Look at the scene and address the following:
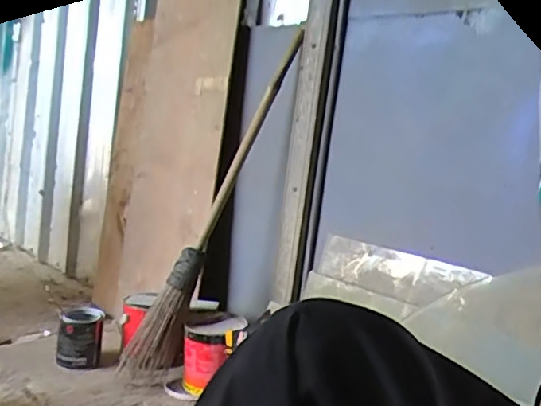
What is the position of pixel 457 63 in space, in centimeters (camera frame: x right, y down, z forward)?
(37.7, -28.1, 110.8)

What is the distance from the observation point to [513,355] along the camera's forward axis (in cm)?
92.9

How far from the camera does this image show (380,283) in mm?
1167

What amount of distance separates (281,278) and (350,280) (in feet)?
0.65

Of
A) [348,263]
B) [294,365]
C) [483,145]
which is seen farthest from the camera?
[348,263]

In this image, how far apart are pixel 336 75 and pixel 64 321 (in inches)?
34.15

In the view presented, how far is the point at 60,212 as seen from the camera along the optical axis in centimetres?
242.5

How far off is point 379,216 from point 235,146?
0.41 m

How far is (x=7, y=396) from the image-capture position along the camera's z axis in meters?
1.19

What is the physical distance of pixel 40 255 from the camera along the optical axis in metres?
2.34

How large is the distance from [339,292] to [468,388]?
81.2 cm

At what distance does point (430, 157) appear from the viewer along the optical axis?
3.791 ft

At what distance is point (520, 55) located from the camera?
42.73 inches

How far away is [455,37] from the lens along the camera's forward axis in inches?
43.52

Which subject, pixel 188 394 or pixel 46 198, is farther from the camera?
pixel 46 198

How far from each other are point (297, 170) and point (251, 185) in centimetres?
12.2

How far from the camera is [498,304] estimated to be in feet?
3.32

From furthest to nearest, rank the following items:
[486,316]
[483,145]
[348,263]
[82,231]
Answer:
[82,231] > [348,263] > [483,145] > [486,316]

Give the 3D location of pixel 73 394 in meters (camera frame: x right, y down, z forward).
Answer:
(-0.437, 0.425, 1.222)

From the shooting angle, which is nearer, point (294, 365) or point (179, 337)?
point (294, 365)

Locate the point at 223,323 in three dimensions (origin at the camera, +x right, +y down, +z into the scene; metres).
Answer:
(-0.114, 0.296, 1.351)

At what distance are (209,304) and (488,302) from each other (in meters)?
0.69

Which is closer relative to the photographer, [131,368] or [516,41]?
[516,41]
